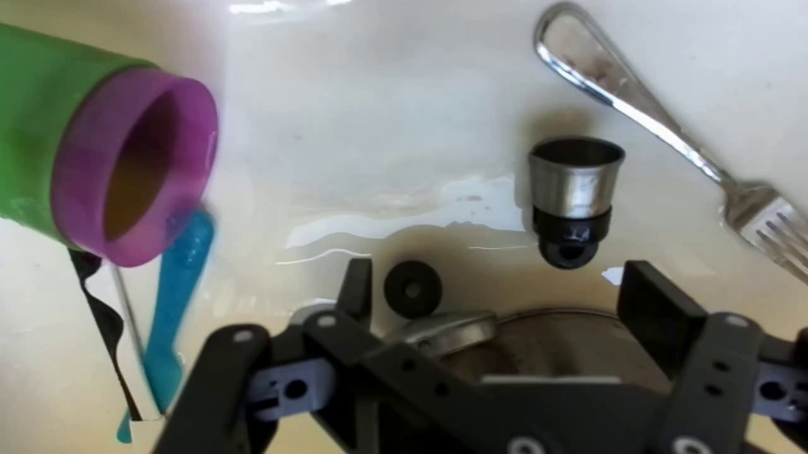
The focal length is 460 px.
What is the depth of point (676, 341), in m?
0.13
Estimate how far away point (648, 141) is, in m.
0.23
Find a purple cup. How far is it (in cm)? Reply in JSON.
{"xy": [136, 155], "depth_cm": 20.9}
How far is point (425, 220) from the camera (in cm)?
24.1
